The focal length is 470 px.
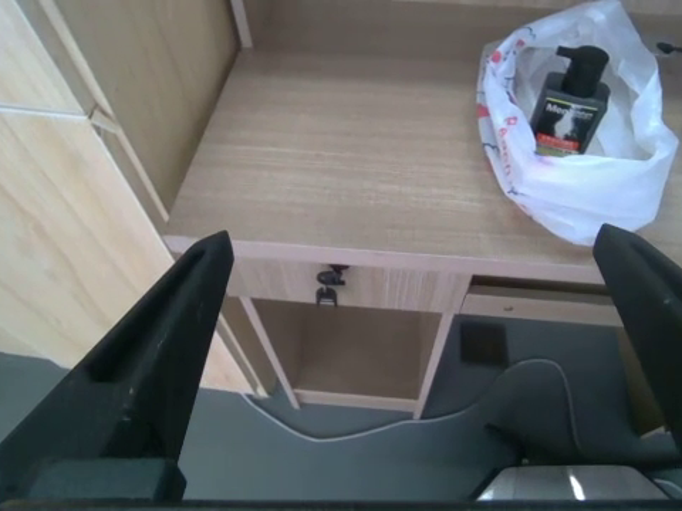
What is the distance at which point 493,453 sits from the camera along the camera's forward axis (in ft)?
3.257

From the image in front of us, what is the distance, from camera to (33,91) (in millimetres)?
401

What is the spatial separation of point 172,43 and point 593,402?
1079mm

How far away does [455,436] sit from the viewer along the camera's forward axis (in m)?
1.017

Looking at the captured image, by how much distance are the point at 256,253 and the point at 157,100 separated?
0.190 metres

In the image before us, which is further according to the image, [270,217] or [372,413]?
[372,413]

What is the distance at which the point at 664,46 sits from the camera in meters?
0.633

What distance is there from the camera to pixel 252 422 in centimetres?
106.3

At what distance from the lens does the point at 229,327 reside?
78.5cm

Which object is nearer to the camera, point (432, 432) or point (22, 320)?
point (22, 320)

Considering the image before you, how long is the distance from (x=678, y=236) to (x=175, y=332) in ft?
1.727

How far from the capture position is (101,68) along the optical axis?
41.0 cm

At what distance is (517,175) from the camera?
431mm

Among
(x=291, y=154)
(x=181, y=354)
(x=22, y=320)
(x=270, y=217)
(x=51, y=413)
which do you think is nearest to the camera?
(x=51, y=413)

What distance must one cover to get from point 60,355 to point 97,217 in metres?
0.598

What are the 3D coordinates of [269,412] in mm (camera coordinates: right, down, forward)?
(-160, 357, 1071)

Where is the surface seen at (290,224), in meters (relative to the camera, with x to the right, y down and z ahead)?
(-0.049, -0.030, 0.477)

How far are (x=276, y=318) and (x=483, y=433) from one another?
0.561 m

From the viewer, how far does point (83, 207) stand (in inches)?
20.79

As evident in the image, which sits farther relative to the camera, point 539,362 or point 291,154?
point 539,362

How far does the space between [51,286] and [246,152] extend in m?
0.392

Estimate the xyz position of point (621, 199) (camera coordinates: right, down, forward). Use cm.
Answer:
(25.5, -5.1, 41.2)

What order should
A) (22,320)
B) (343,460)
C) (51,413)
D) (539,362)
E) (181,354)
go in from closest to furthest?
1. (51,413)
2. (181,354)
3. (22,320)
4. (343,460)
5. (539,362)
